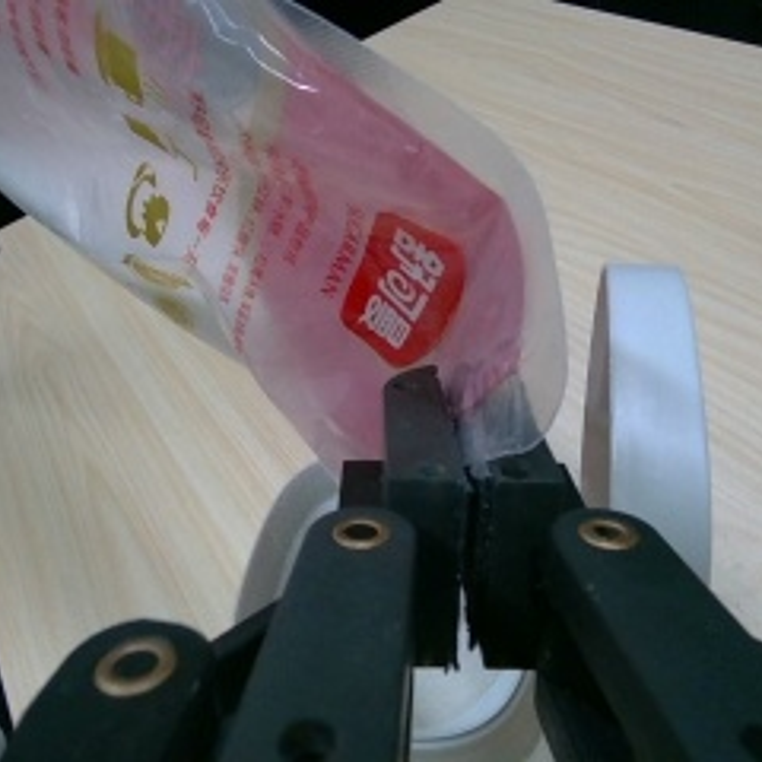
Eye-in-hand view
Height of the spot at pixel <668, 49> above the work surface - 0 millimeters
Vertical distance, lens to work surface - 255 millimeters
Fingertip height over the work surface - 167 millimeters
